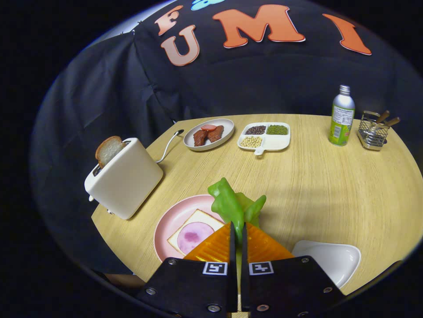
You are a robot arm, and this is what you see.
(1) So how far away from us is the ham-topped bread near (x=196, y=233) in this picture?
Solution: Measured from the camera, the ham-topped bread near (x=196, y=233) is 223 mm away.
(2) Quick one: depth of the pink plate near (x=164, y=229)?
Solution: The pink plate near (x=164, y=229) is at a depth of 262 mm.
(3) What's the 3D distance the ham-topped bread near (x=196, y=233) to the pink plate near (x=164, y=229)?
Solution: distance from the ham-topped bread near (x=196, y=233) to the pink plate near (x=164, y=229) is roughly 85 mm
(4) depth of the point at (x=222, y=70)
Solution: The point at (x=222, y=70) is at a depth of 610 mm.
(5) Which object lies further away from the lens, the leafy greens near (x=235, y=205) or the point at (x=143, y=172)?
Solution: Seen from the camera, of the leafy greens near (x=235, y=205) and the point at (x=143, y=172) the further one is the point at (x=143, y=172).
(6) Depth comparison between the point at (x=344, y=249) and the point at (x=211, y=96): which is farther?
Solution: As for the point at (x=344, y=249) and the point at (x=211, y=96), the farther away is the point at (x=211, y=96).
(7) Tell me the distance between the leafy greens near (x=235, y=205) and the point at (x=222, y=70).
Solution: Measured in 3D, the distance from the leafy greens near (x=235, y=205) to the point at (x=222, y=70) is 739 mm.
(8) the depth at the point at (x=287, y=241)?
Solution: The distance from the camera to the point at (x=287, y=241) is 177 mm.
